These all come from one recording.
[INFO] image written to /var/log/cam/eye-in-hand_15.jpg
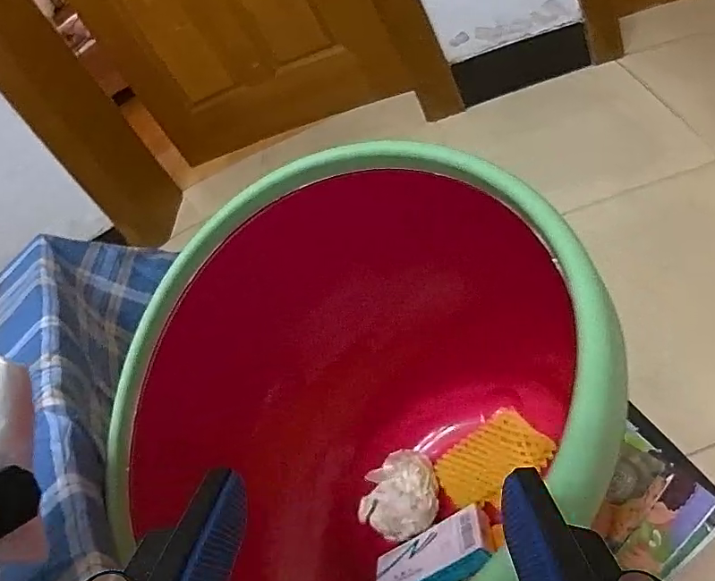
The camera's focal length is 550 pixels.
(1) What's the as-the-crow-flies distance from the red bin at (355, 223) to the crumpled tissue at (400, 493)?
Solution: 20.5 centimetres
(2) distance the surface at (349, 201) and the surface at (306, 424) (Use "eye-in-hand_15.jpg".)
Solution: 16.8 centimetres
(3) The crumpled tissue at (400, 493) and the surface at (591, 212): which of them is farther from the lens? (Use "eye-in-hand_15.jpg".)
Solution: the surface at (591, 212)
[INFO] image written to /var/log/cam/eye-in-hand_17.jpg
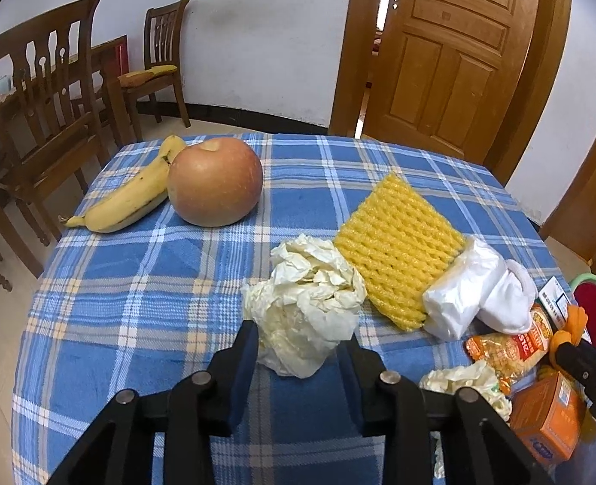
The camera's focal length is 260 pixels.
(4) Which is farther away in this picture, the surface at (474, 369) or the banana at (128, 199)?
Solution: the banana at (128, 199)
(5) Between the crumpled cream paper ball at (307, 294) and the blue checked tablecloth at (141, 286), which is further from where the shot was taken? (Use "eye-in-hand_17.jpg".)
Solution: the blue checked tablecloth
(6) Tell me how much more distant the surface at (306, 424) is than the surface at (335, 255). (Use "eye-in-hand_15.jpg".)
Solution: 6.1 centimetres
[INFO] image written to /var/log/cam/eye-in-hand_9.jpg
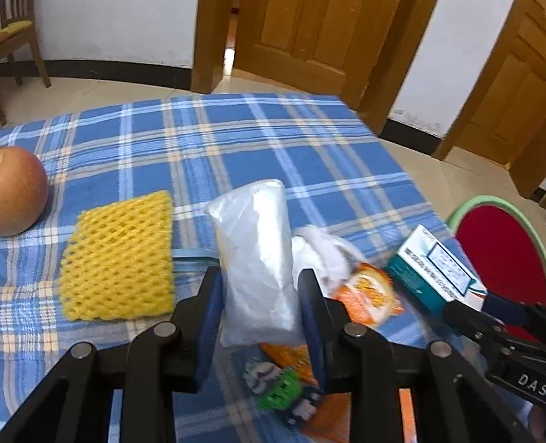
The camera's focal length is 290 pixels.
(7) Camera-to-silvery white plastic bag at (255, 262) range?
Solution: 10.8 centimetres
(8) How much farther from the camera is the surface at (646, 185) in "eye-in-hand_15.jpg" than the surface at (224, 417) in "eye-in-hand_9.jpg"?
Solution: 76.9 centimetres
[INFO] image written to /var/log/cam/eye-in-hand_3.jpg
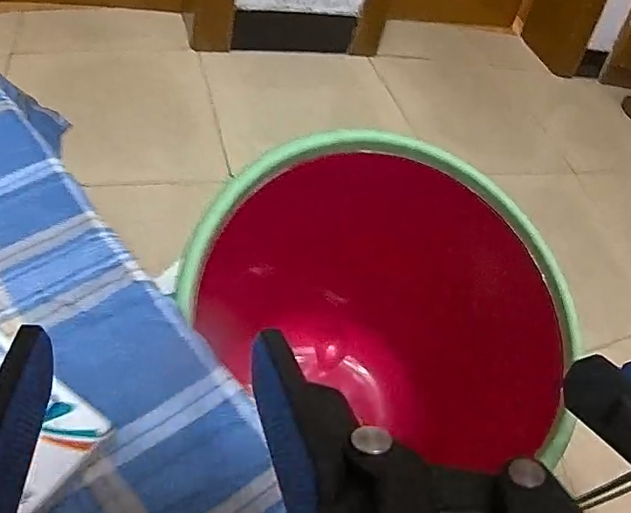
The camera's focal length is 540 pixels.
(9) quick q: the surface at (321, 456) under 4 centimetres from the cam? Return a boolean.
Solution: false
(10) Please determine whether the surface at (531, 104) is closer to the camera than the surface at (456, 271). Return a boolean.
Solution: false
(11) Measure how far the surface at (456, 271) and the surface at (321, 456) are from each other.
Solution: 33.6 centimetres
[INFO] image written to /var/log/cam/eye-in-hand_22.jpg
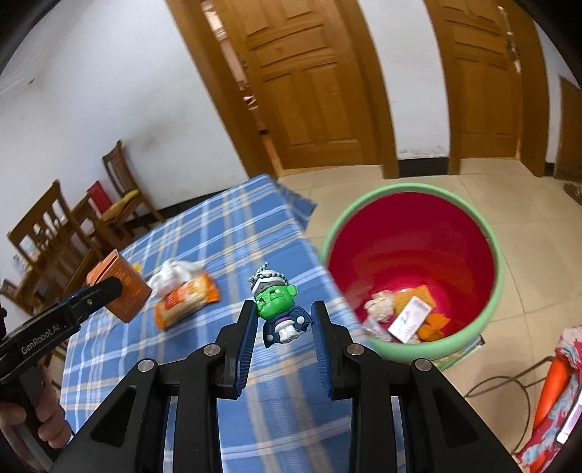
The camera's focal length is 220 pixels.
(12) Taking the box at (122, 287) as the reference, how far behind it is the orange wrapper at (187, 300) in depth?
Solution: 9.1 centimetres
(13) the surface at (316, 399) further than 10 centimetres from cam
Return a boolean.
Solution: true
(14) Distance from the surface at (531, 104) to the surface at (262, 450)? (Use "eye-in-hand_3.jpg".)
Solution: 165.5 centimetres
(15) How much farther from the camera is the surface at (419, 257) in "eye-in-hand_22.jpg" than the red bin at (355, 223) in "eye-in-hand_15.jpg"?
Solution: 7.6 centimetres
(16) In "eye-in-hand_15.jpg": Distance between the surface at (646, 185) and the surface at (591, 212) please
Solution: 12.5 centimetres
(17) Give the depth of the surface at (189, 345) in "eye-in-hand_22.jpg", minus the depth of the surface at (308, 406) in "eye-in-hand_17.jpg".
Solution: 9.9 centimetres
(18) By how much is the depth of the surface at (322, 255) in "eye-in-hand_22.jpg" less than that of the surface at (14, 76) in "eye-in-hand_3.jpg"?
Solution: 79.8 centimetres
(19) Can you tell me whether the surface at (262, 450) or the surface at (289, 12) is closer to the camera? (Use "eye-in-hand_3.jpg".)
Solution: the surface at (262, 450)
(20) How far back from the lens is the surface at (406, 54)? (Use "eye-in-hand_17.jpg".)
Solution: 111.2 centimetres
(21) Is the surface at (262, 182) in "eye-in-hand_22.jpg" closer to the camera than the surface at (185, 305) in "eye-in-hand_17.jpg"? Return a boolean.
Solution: false
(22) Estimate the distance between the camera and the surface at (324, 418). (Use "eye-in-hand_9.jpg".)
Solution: 13.4 centimetres
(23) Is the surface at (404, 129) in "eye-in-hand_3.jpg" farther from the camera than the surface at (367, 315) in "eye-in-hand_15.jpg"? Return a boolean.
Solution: true
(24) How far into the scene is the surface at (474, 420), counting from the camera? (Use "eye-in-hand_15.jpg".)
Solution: 41.5 centimetres
